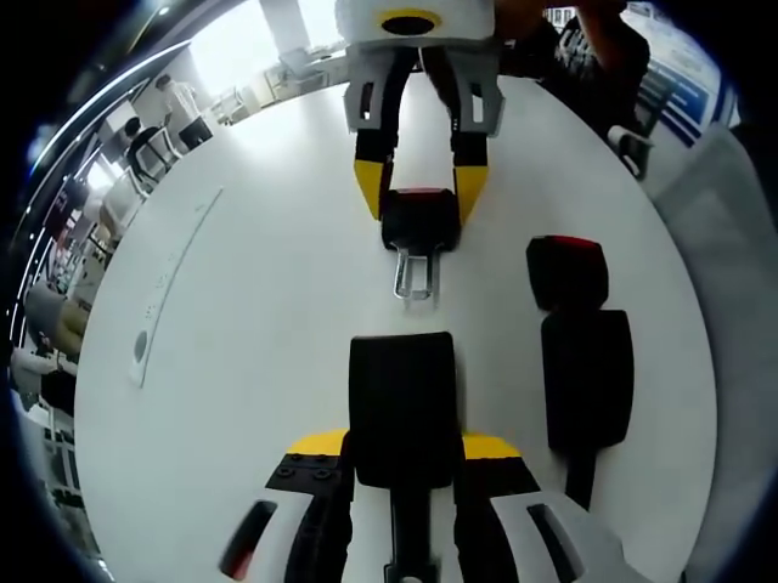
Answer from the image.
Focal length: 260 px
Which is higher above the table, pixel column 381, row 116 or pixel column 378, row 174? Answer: pixel column 381, row 116
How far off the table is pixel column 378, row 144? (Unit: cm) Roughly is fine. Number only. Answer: 6
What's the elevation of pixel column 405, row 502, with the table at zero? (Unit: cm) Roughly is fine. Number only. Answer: 2
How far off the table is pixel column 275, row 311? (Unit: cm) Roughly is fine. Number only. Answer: 0
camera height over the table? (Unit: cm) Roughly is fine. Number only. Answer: 14
